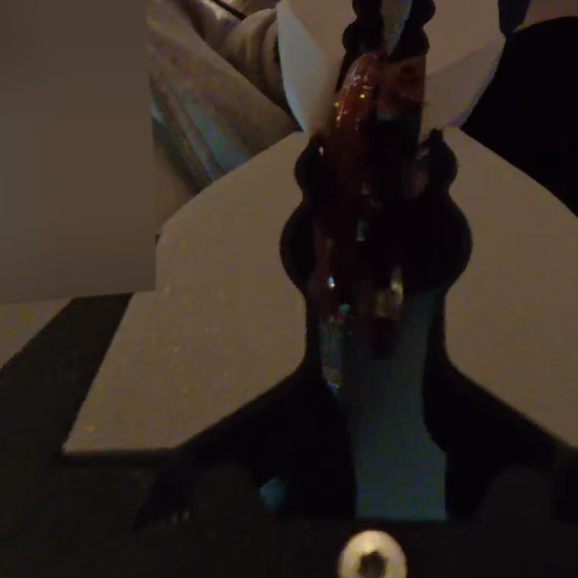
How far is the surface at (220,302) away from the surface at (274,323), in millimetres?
That's roughly 9 millimetres.
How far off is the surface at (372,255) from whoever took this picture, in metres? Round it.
The depth is 0.13 metres.
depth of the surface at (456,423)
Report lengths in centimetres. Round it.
I'd estimate 7 centimetres.
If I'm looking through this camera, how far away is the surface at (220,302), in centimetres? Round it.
I'd say 9 centimetres.
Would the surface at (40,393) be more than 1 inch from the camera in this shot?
Yes
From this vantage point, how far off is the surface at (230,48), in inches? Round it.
Its depth is about 14 inches.
